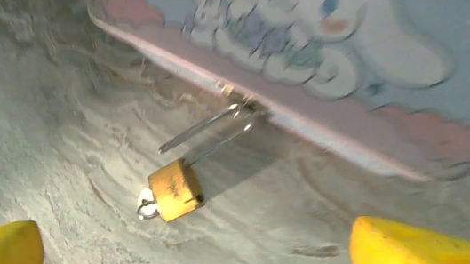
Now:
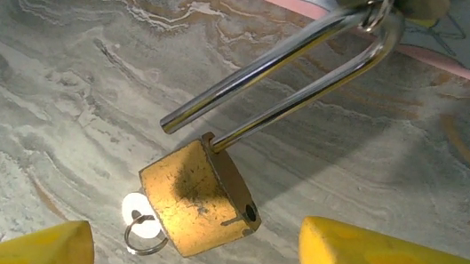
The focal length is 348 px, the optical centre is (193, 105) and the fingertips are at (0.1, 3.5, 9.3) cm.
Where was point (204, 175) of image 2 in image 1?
[179, 177]
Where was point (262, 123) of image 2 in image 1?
[204, 152]
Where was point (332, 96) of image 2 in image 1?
[246, 144]
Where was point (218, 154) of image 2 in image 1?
[186, 168]
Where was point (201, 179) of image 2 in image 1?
[177, 178]
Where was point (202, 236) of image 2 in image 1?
[175, 208]
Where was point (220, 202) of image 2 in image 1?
[185, 190]
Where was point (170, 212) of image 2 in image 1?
[161, 196]
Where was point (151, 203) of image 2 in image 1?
[153, 192]
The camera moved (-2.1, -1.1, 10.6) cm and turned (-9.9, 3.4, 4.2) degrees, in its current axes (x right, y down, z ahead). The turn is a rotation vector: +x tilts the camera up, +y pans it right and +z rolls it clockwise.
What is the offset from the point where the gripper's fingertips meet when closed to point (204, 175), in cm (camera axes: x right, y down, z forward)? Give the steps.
Same point in image 1: (179, 177)
Lens distortion: small
With the camera's turn undone = (179, 177) rotated by (9.9, -3.4, -4.2) degrees = (162, 118)
Shift in y = 118 - 175 = -57 px
Pixels from centre = 118 - 105 = 13 px
Depth = (focal length * move down - pixels from centre * move ahead) / shift = (348 * (-1.1) - 13 * 10.6) / (-57) = (-382.8 - 137.8) / (-57) = -520.6 / (-57) = 9.1 cm
Right of the camera = (x - centre x) * depth / focal length = (204 - 193) * 9.1 / 348 = 0.3 cm
Down from the camera = (y - centre y) * depth / focal length = (175 - 105) * 9.1 / 348 = 1.8 cm
Offset = (right, down, depth) - fingertips = (0.3, 1.8, 9.1) - (0.1, 3.5, 9.3) = (0.2, -1.7, -0.2) cm
Would the fingertips close on that exact spot? maybe
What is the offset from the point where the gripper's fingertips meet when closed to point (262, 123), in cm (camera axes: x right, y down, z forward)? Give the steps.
Same point in image 1: (204, 152)
Lens distortion: small
With the camera's turn undone = (204, 152) rotated by (9.9, -3.4, -4.2) degrees = (184, 91)
Shift in x = 184 - 262 = -78 px
Pixels from centre = 184 - 193 = -9 px
Depth = (focal length * move right - pixels from centre * move ahead) / shift = (348 * (-2.1) - (-9) * 10.6) / (-78) = (-730.8 - (-95.4)) / (-78) = -635.4 / (-78) = 8.1 cm
Right of the camera = (x - centre x) * depth / focal length = (262 - 193) * 8.1 / 348 = 1.6 cm
Down from the camera = (y - centre y) * depth / focal length = (123 - 105) * 8.1 / 348 = 0.4 cm
Offset = (right, down, depth) - fingertips = (1.6, 0.4, 8.1) - (0.1, 3.5, 9.3) = (1.5, -3.1, -1.2) cm
Would the fingertips close on that exact spot? no
